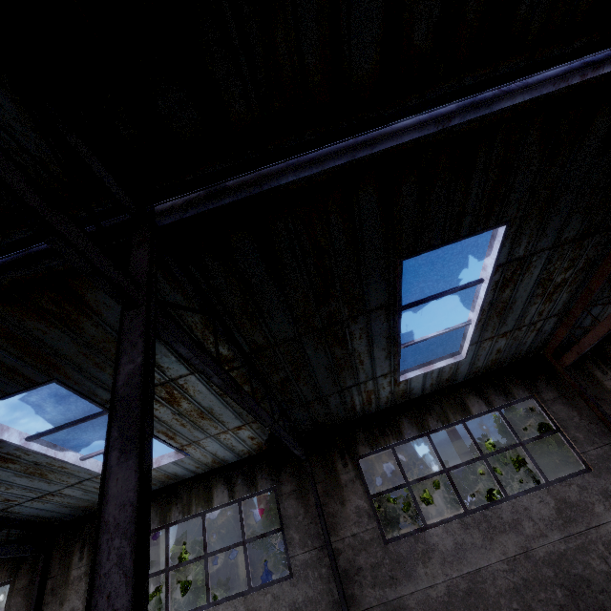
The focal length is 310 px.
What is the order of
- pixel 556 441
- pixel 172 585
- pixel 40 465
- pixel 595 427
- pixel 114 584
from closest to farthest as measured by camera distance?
pixel 114 584 < pixel 40 465 < pixel 595 427 < pixel 172 585 < pixel 556 441

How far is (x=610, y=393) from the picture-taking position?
28.1 ft

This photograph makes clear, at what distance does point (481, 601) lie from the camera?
22.2 ft

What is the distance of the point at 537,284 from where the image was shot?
22.1 feet

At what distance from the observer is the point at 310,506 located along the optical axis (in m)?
8.40

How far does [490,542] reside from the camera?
7.29 metres

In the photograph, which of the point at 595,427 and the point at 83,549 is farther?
the point at 83,549

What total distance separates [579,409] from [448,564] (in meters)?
5.51

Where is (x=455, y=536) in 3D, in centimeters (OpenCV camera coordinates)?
(368, 565, 748)

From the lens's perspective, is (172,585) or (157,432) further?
(172,585)

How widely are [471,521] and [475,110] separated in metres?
8.89

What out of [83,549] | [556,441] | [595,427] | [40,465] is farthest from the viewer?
[556,441]

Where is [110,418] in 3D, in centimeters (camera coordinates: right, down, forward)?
(-132, 76, 206)

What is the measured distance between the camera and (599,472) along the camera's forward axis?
765 centimetres

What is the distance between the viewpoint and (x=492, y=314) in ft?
23.5

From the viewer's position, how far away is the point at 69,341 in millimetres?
4594

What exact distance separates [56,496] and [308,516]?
6.71m

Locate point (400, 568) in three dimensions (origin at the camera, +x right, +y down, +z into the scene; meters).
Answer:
(2.28, 6.32, 7.34)

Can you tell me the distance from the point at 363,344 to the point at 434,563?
18.5 ft

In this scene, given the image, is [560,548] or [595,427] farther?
[595,427]

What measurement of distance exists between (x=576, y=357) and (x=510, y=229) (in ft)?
18.3

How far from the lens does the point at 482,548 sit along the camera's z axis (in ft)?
23.8

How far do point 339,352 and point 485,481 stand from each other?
82.0 ft
